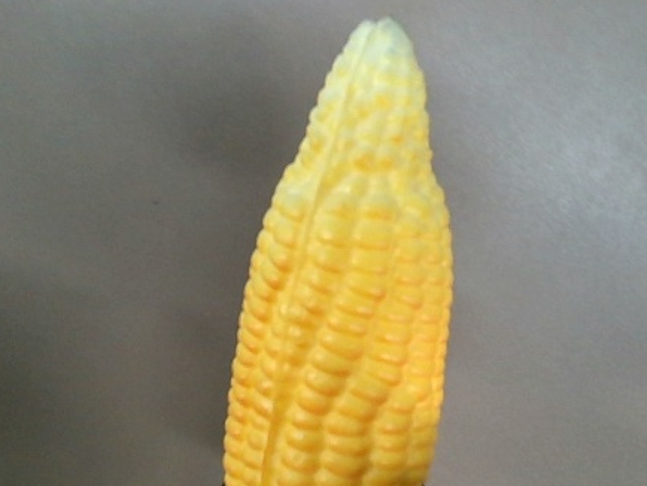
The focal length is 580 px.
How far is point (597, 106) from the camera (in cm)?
22.3
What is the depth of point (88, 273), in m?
0.260
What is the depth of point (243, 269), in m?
0.253
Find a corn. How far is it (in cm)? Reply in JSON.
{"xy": [348, 297], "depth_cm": 9.9}
